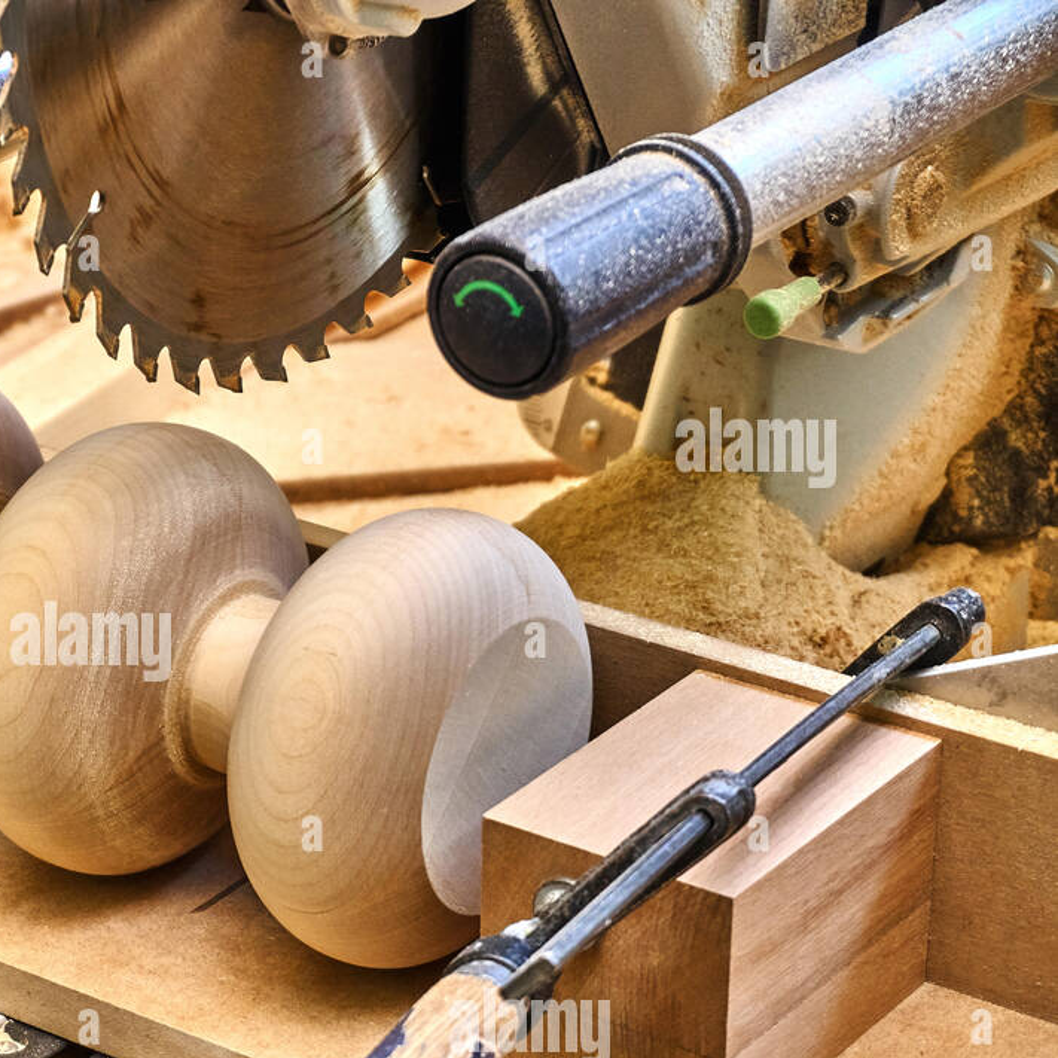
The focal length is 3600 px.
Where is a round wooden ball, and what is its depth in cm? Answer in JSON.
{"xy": [402, 731], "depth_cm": 142.7}
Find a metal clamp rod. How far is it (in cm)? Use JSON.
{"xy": [576, 920], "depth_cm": 130.7}
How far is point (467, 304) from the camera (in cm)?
118.9
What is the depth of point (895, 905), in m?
1.448
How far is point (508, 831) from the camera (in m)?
1.406
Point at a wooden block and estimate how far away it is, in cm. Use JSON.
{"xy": [734, 914], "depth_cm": 134.7}
